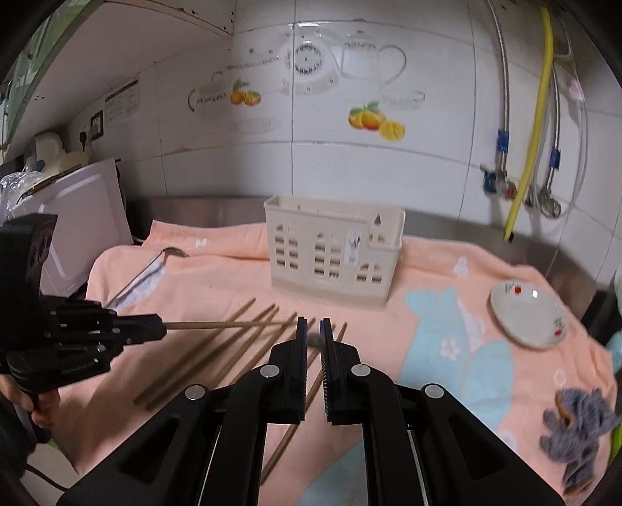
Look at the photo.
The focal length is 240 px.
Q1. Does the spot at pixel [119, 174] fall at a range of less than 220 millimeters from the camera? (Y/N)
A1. N.

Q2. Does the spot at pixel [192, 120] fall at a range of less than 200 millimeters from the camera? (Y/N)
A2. N.

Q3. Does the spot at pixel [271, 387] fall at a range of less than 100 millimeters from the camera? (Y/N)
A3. Y.

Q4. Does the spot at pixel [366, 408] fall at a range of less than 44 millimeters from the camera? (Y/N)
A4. N.

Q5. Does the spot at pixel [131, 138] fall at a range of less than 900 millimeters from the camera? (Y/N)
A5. Y.

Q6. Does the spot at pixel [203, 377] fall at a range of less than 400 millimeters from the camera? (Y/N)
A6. Y.

